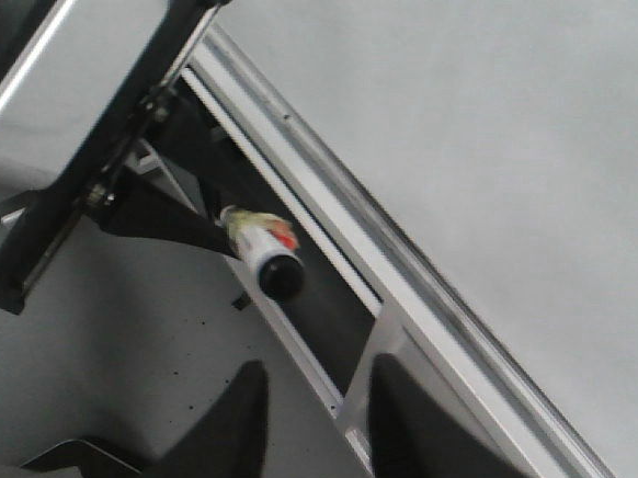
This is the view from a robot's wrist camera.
What forward distance along the gripper's axis separates the fingertips from the whiteboard at column 502, row 125 in centimeters?
9.7 centimetres
does the tool need to go right to center on the whiteboard at column 502, row 125
Yes or no?
Yes
How far does the arm still need to advance before the fingertips are even with the black cap at column 281, row 276 in centimeters?
6.5 centimetres
how far to strafe and how far to raise or lower to aim at the black cap at column 281, row 276
Use centimeters.
Left: 1.4 centimetres, up: 0.1 centimetres
